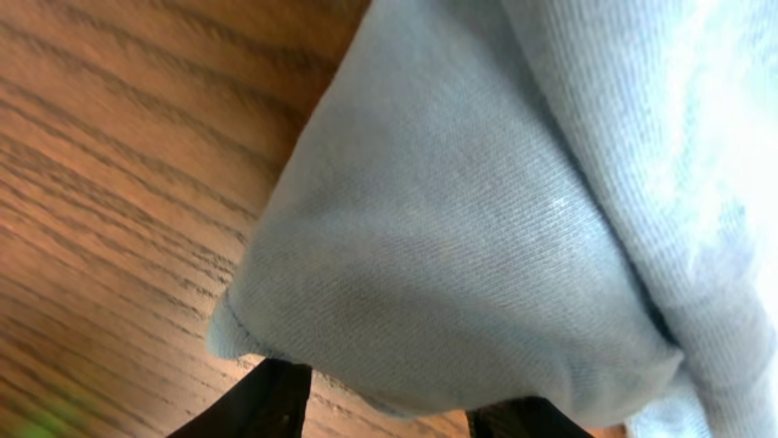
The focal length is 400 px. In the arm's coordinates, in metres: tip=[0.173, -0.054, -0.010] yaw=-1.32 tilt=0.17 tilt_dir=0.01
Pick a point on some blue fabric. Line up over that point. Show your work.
Blue fabric: pixel (508, 248)
Spot straight below the gripper: (385, 359)
Error right in the picture ≈ 0.021 m
Error up in the picture ≈ 0.034 m
Picture right, in the arm's axes = (cos(yaw), sin(yaw)) = (cos(-1.32), sin(-1.32)) = (0.248, -0.969)
Picture up, in the arm's axes = (-sin(yaw), cos(yaw)) = (0.969, 0.248)
Move = error right × picture right + error up × picture up = 0.021 × (0.248, -0.969) + 0.034 × (0.969, 0.248) = (0.038, -0.012) m
New position = tip + move = (0.173, -0.054) + (0.038, -0.012) = (0.211, -0.066) m
Length of the move = √(0.038² + (-0.012)²) = 0.040 m
Lined up before moving (within 0.02 m)? 0.040 ≥ 0.02, so no
